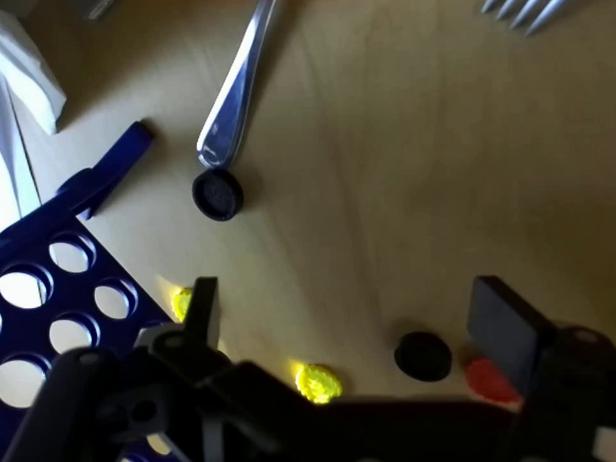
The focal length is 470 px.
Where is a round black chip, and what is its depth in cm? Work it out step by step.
Pixel: (217, 194)
Endpoints: (199, 175), (237, 213)
Span in pixels = sqrt((237 - 199)^2 + (213 - 175)^2) = 54 px
True span ≈ 3.1 cm
Distance from the camera = focal length * true span / span in pixels = 470 * 3.1 / 54 = 27.0 cm
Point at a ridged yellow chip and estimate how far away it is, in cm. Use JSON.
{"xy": [318, 384], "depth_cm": 32.1}
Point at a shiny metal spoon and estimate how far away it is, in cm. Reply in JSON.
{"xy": [237, 100], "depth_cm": 23.8}
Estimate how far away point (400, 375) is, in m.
0.288
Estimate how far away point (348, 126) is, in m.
0.224
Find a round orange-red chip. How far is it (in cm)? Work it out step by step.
Pixel: (491, 381)
Endpoints: (468, 360), (507, 405)
Span in pixels = sqrt((507 - 468)^2 + (405 - 360)^2) = 60 px
True span ≈ 3.4 cm
Distance from the camera = focal length * true span / span in pixels = 470 * 3.4 / 60 = 26.6 cm
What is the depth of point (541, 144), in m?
0.193
